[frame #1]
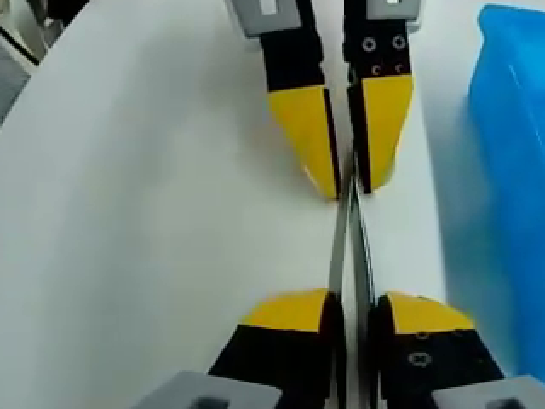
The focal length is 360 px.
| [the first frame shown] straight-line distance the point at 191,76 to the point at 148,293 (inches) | 4.9 |
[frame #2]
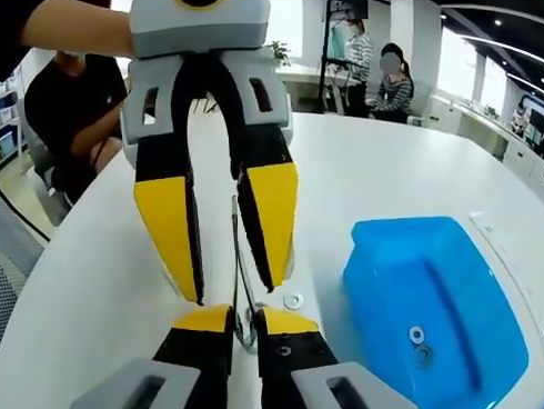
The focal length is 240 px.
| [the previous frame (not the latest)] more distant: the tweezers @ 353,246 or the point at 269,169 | point at 269,169 |
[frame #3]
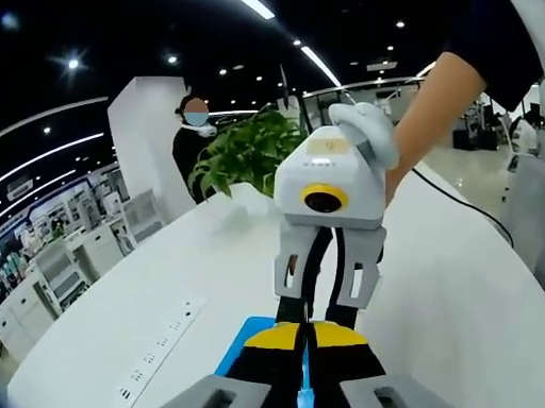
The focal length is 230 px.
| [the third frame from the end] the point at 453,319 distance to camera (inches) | 3.4 |
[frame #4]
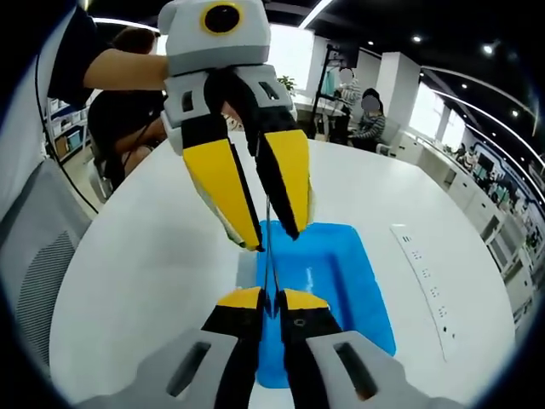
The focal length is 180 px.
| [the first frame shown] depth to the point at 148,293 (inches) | 5.5 |
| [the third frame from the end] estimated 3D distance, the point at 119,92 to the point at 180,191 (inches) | 36.7 |
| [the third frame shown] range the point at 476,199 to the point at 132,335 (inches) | 125.7 |
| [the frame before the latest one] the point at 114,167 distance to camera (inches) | 185.7 |
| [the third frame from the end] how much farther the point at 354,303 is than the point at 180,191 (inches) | 3.2 |
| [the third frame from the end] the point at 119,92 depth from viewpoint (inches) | 27.3 |
